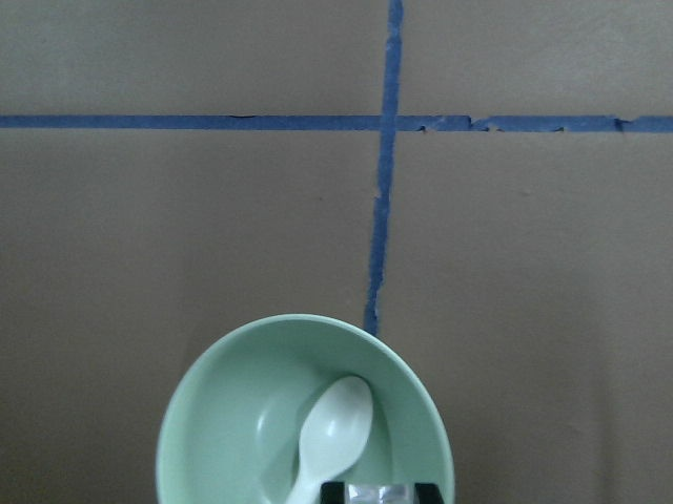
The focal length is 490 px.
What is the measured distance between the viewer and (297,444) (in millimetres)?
264

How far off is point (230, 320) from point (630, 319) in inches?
8.70

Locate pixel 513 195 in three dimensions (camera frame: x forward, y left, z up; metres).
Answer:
(0.275, -0.099, 0.031)

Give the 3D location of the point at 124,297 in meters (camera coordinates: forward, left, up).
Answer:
(0.313, 0.137, -0.030)

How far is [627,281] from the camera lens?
0.26 metres

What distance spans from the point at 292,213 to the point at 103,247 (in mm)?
132

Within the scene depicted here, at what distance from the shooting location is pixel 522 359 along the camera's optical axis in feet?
0.85

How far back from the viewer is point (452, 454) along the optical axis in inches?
10.13

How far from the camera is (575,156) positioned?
0.892 ft

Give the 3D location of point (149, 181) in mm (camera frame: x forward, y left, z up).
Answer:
(325, 126, 46)

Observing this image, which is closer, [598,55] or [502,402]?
[502,402]

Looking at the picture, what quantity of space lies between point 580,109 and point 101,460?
351 mm

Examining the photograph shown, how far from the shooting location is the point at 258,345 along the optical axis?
247 mm

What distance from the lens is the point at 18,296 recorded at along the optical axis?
33.0 centimetres

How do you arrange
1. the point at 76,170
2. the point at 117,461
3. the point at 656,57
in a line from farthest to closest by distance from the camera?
the point at 76,170, the point at 117,461, the point at 656,57

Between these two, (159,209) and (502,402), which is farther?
(159,209)

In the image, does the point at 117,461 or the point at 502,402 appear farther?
the point at 117,461

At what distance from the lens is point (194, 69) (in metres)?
0.33

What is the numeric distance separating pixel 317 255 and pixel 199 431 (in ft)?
0.38

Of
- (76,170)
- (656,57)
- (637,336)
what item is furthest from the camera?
(76,170)

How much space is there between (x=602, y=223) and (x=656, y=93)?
80 millimetres

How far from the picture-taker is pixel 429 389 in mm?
266

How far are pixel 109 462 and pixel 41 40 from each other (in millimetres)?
310
